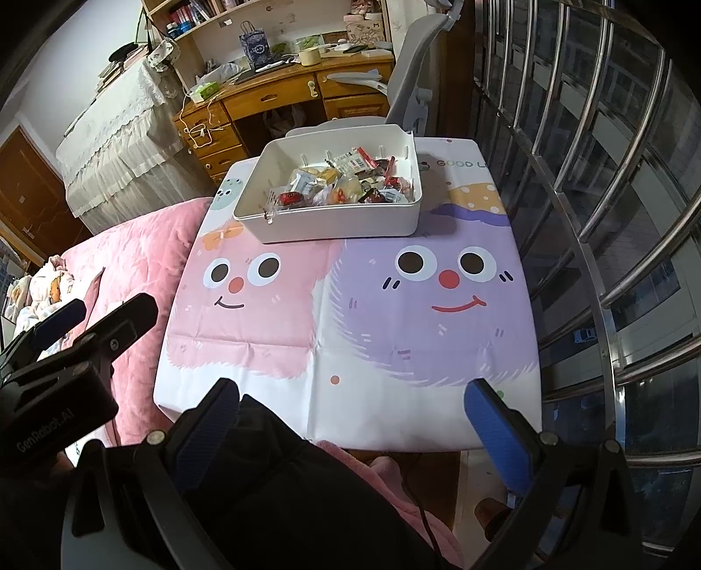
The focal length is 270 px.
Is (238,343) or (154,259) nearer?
(238,343)

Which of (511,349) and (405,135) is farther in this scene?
(405,135)

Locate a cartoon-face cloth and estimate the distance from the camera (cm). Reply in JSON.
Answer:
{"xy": [351, 325], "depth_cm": 39.4}

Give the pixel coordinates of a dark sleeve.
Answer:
(285, 496)

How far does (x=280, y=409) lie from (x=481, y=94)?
98.3 cm

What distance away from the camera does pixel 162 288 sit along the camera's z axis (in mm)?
689

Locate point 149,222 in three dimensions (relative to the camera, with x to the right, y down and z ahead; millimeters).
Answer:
(-845, -333, 850)

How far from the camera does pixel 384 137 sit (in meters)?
0.490

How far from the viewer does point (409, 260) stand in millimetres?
422

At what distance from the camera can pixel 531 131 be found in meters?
0.422

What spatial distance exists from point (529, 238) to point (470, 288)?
0.299 metres

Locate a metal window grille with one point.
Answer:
(592, 219)

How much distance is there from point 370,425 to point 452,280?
0.246 metres

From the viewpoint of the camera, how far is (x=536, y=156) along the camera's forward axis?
0.407 metres

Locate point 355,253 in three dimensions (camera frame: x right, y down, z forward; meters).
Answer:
(0.007, -0.081, 0.444)

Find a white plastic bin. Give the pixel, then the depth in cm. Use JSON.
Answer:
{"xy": [333, 224], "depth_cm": 41.9}

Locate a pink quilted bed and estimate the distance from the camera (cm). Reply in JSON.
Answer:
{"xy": [132, 254], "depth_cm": 79.8}

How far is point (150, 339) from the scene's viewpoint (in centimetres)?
62.3

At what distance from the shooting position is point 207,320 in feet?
1.461

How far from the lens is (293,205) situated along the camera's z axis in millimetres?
394

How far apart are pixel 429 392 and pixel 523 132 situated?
61.6 cm

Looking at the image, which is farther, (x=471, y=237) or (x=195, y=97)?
(x=195, y=97)
